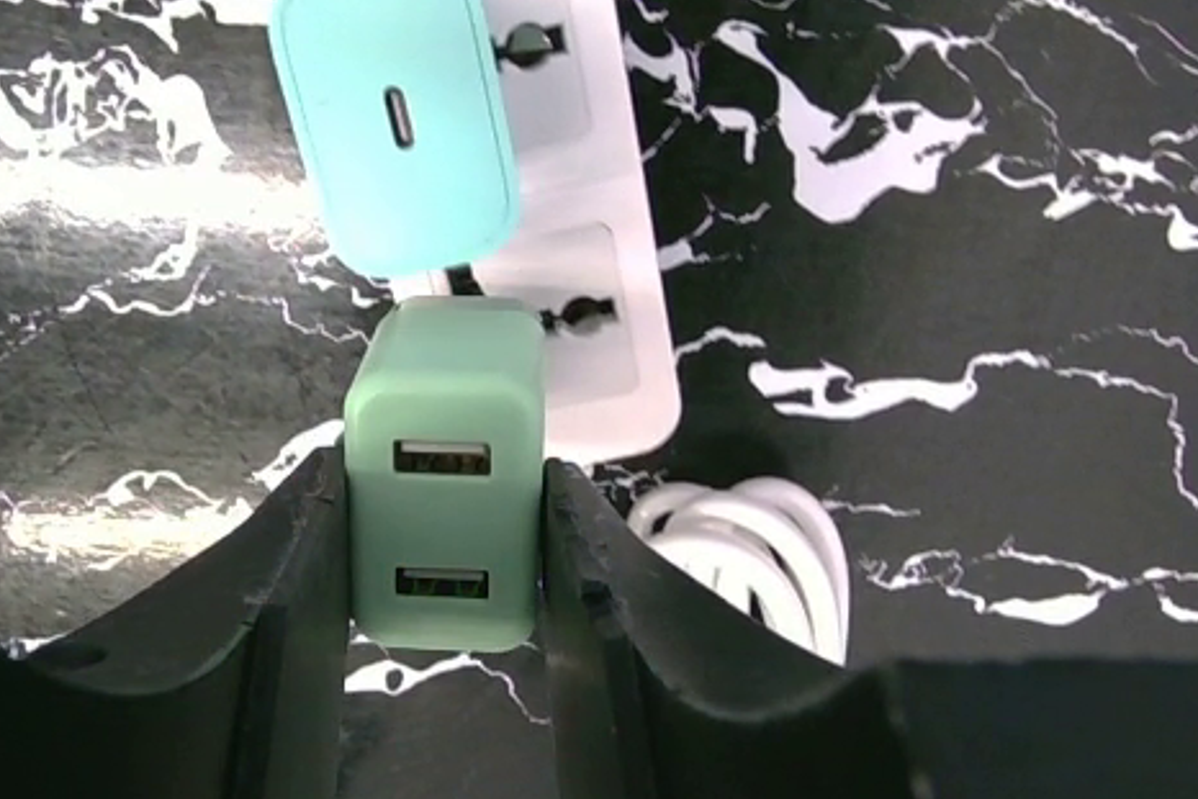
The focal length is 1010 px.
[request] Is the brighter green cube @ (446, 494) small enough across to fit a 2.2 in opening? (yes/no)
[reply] Yes
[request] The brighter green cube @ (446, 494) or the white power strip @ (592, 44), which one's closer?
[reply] Looks like the brighter green cube.
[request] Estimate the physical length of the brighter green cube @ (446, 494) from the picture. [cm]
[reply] 5.2 cm, roughly.
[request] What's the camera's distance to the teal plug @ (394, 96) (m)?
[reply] Roughly 0.131 m.
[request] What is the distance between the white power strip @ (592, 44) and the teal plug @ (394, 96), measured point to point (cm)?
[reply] Close to 5.2 cm.
